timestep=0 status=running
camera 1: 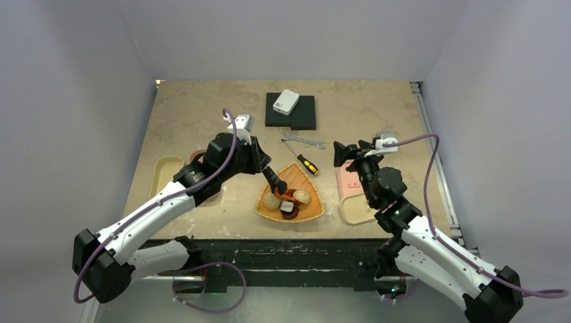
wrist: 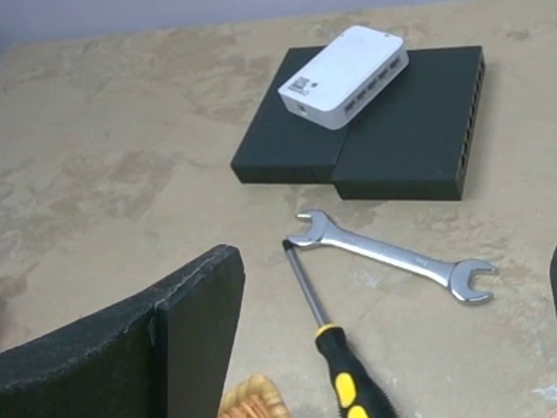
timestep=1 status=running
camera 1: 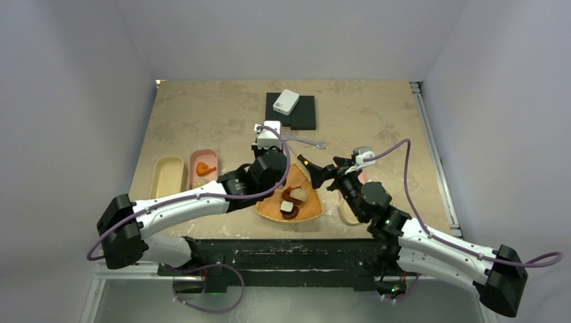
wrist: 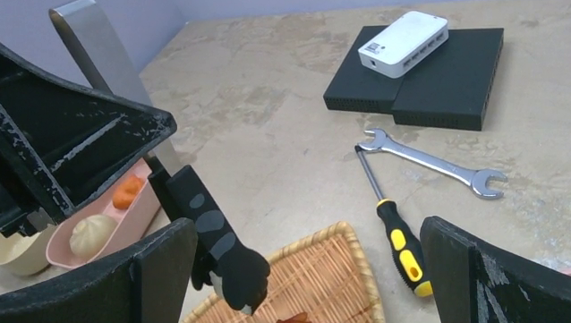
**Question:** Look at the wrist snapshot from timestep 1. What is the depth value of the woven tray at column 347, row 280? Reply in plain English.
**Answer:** Maybe 33.5 cm.

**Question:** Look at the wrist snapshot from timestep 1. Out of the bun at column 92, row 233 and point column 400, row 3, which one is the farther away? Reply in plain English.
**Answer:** Point column 400, row 3 is farther.

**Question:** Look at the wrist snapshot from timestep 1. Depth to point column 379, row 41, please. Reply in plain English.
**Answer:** 50.8 cm.

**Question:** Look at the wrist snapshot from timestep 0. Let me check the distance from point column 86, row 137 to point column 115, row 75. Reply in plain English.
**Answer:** I get 10.3 cm.

